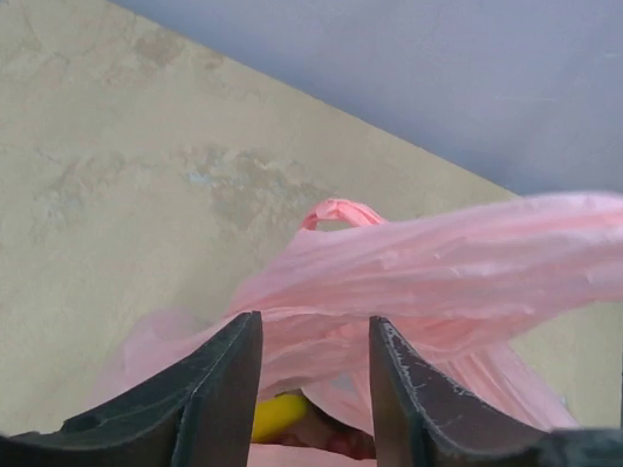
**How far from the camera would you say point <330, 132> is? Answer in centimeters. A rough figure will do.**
52

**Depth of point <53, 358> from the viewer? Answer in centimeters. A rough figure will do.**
36

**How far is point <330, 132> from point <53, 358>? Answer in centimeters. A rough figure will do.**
32

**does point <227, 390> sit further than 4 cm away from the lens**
Yep

